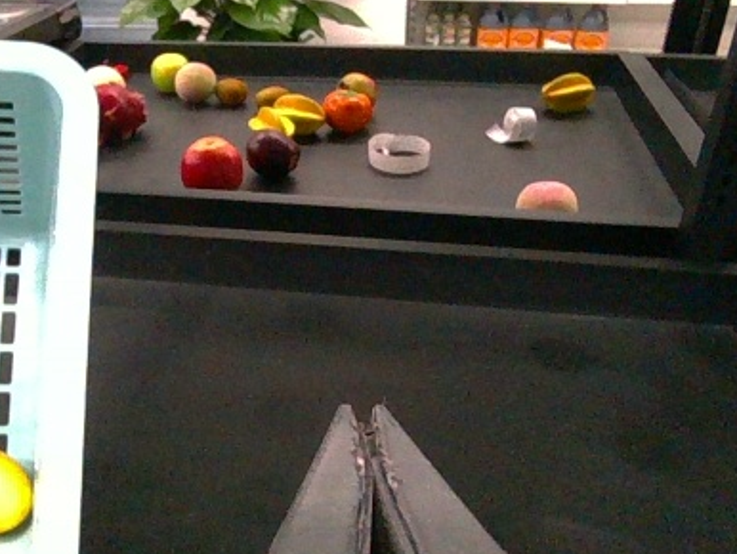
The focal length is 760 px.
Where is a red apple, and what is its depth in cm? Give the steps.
Pixel: (210, 167)
Edges: (182, 162), (241, 162)
Span in the image = 241 − 182 = 59 px
Physical span ≈ 8.5 cm
Depth = focal length × physical span / span in the image = 760 × 8.5 / 59 = 109.5 cm
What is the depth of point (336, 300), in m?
0.89
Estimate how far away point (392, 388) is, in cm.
76.3
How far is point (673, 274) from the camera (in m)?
0.82
